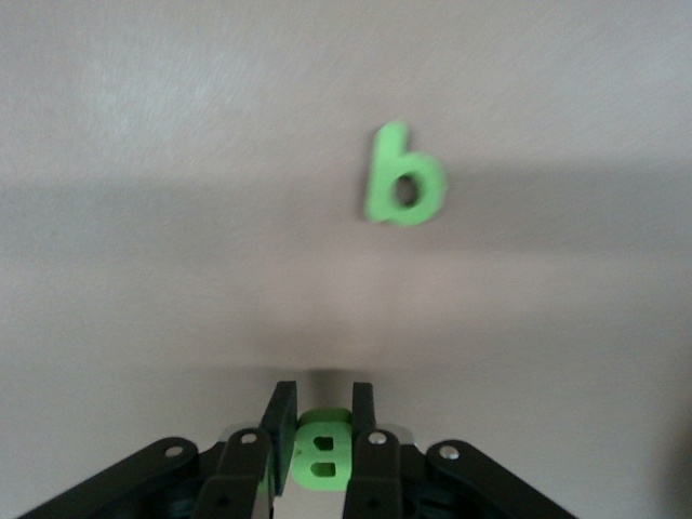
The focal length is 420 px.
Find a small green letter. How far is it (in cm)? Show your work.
Pixel: (395, 162)
Endpoints: (371, 169), (444, 179)
Apparent span = sqrt((444 - 371)^2 + (179 - 169)^2) = 74 px
Real span ≈ 2.5 cm
Distance from the camera = focal length * real span / apparent span = 420 * 2.5 / 74 = 14.2 cm
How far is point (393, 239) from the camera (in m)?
0.154
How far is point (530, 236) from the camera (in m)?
0.150
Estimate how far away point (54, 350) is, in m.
0.178
